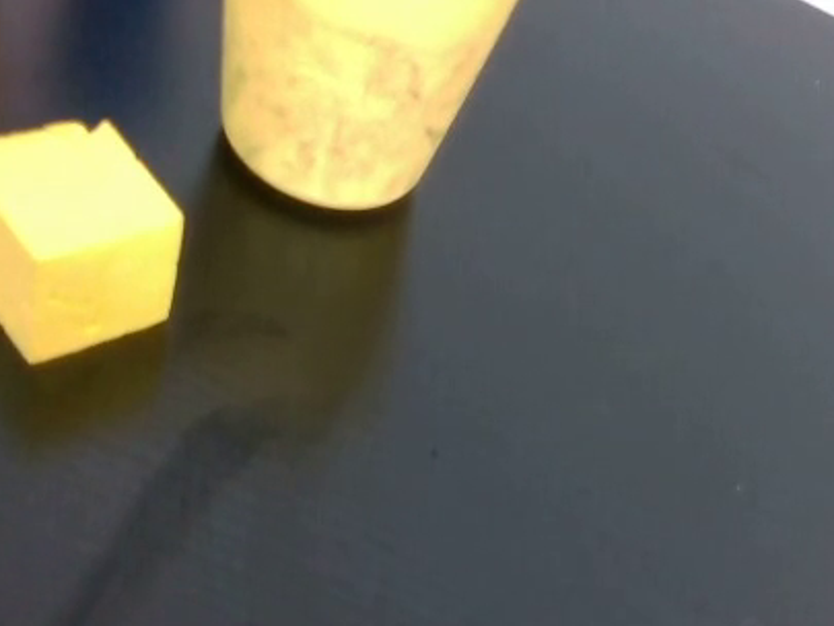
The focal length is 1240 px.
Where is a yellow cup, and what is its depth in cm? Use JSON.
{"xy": [369, 58], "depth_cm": 32.5}
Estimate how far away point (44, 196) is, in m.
0.28
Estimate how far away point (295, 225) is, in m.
0.35
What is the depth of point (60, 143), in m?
0.29
